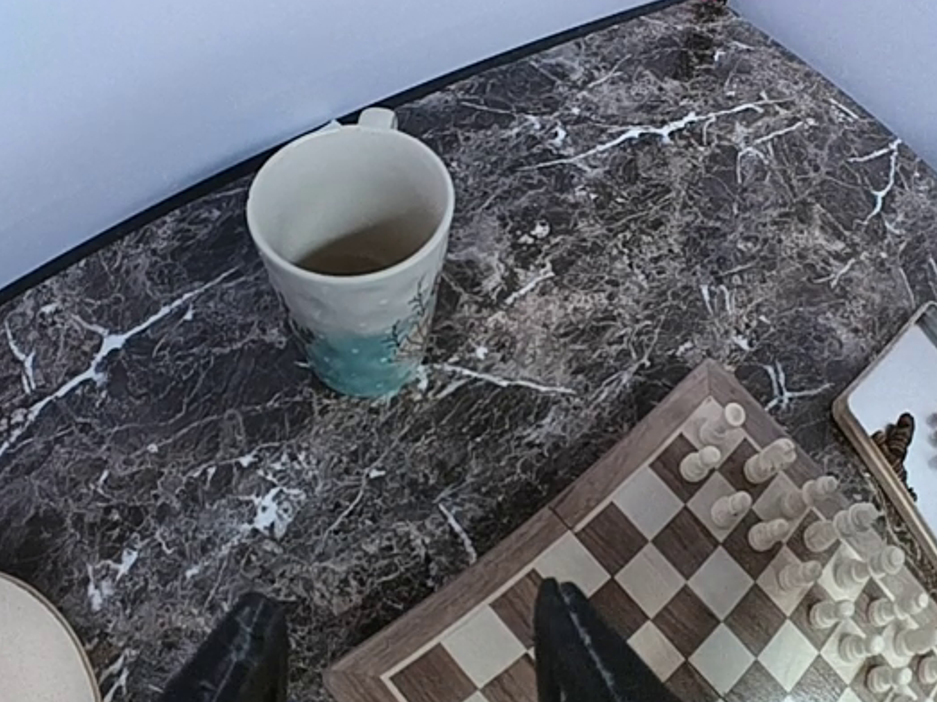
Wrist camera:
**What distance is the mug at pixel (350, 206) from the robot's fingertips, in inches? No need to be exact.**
~10 inches

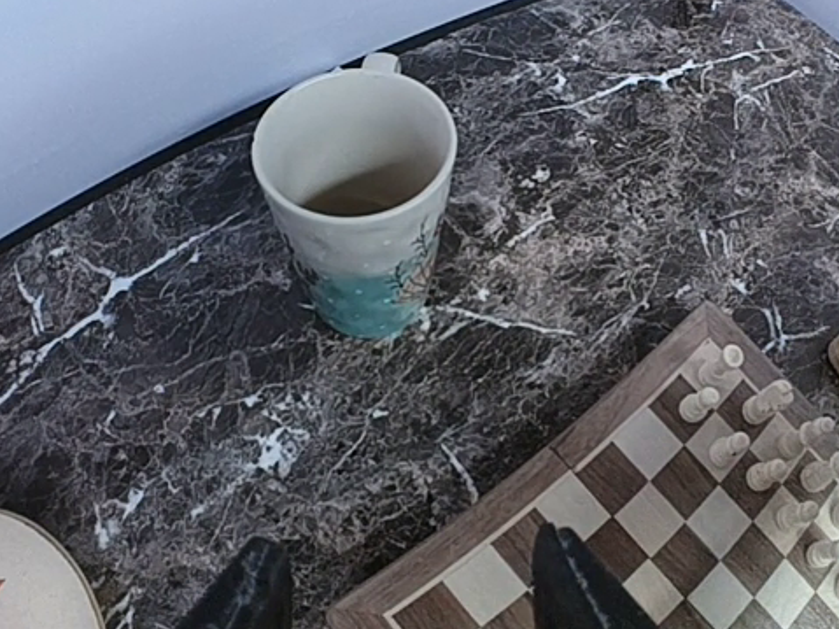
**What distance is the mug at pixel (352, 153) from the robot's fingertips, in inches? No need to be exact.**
~10 inches

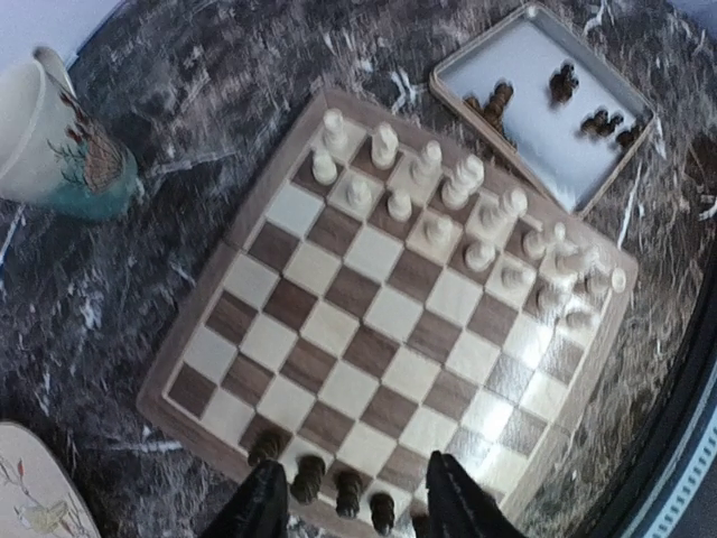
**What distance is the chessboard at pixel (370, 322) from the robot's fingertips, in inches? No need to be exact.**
~6 inches

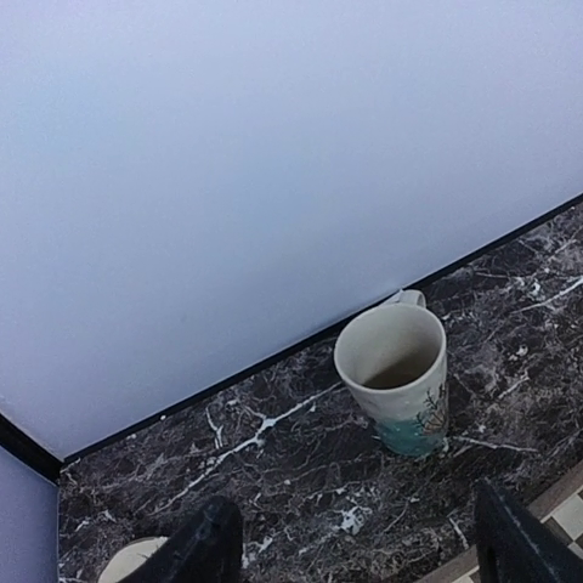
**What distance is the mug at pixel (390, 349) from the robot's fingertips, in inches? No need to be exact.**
~12 inches

